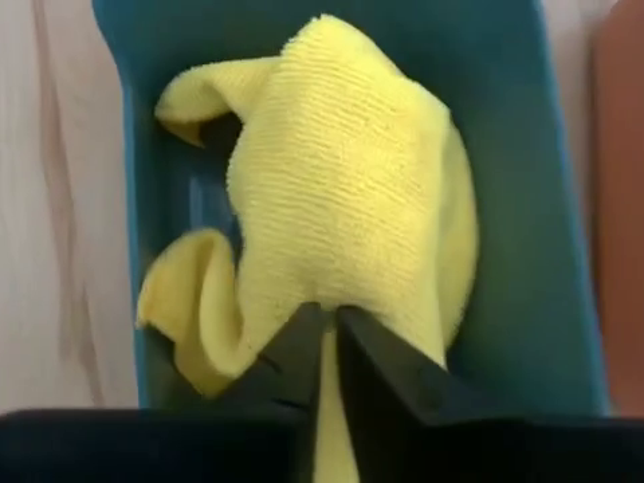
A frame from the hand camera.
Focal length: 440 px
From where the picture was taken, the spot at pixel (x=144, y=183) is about 5.9 in away.
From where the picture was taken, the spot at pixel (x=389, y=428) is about 2.7 in away.
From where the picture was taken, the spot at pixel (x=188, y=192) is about 7.4 in away.
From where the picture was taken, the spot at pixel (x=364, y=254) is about 4.2 in away.
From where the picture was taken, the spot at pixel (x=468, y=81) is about 6.6 in away.
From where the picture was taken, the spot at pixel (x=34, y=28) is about 7.3 in away.
